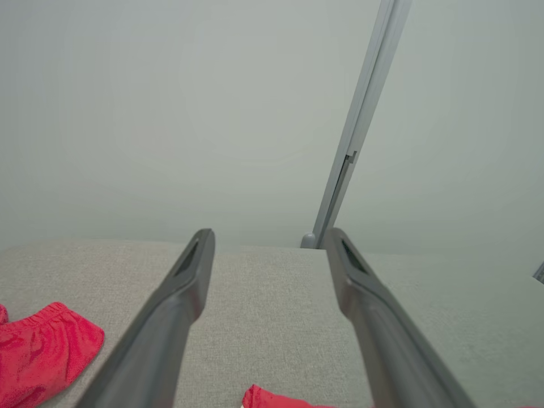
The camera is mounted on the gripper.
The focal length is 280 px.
Along the optical axis, the point at (73, 313) lies beyond the point at (165, 352) by 8.7 inches.
The depth at the point at (270, 289) is 15.8 inches.
Measured point to point, the point at (23, 177) and the point at (73, 313) are 20.6 inches apart.
From where the picture was taken, the point at (461, 174) is about 32.1 inches away.
